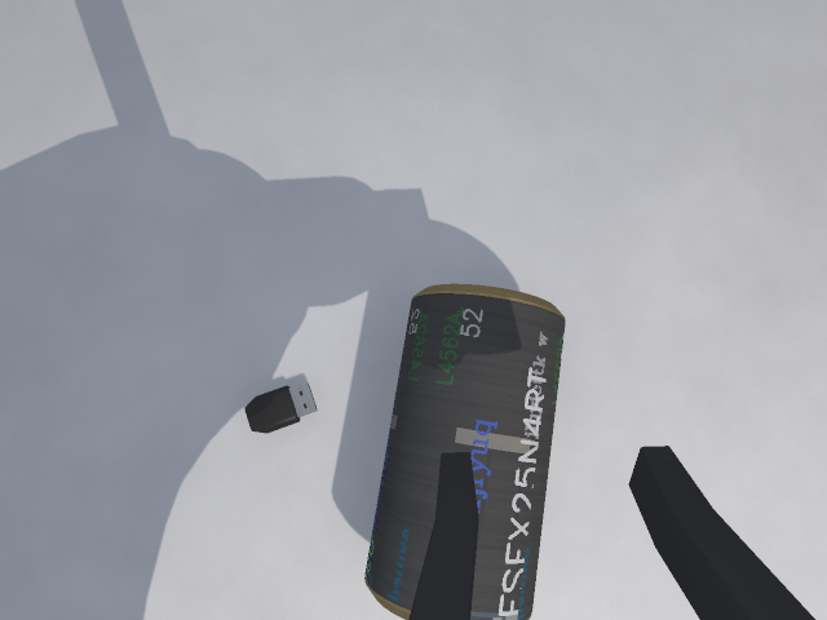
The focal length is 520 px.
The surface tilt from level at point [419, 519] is 33°.
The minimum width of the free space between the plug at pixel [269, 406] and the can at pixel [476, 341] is 0.039 metres.
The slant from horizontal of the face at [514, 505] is 27°.
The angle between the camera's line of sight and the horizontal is 80°.
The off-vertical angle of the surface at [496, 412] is 84°.
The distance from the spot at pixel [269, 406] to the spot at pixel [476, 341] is 0.105 metres.
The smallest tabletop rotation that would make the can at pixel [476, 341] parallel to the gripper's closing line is 79°.
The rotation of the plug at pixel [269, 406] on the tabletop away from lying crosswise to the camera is 20°.
